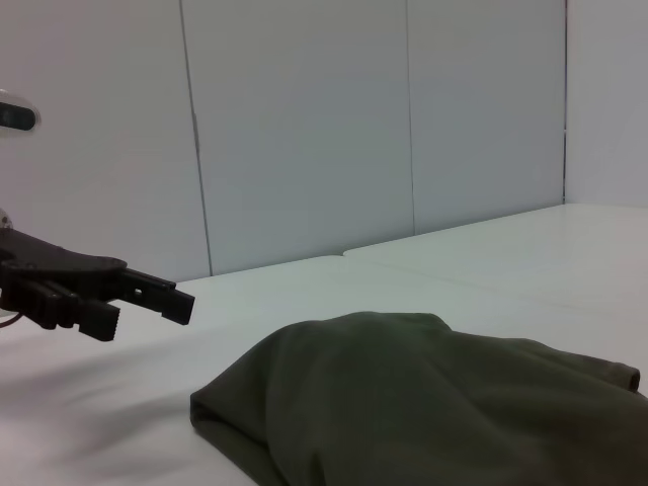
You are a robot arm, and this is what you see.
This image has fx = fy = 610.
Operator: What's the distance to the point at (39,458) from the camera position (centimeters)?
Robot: 39 cm.
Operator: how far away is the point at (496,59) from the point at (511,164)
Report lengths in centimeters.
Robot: 20 cm.
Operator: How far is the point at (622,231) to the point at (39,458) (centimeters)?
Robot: 87 cm.
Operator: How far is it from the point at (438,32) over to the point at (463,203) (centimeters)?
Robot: 30 cm.
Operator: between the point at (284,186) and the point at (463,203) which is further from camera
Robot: The point at (463,203).
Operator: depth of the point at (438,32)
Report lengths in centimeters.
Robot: 105 cm.
